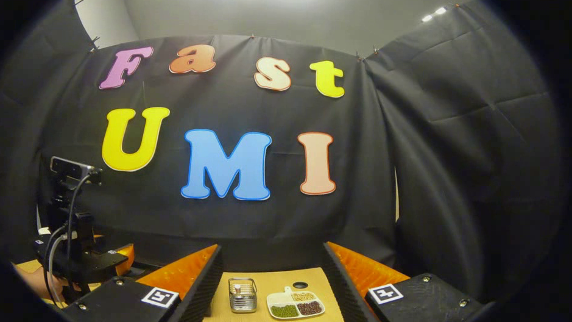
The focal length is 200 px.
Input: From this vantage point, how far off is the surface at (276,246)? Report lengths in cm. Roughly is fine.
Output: 70
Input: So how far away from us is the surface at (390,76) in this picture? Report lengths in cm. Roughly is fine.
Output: 86
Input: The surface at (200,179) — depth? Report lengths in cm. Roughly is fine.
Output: 68
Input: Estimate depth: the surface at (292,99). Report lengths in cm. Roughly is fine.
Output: 87
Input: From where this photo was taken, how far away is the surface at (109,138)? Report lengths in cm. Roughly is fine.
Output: 58
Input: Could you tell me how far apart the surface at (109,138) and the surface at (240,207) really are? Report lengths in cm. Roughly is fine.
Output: 68
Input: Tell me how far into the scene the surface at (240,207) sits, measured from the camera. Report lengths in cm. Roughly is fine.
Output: 70
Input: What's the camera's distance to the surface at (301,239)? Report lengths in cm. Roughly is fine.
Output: 73
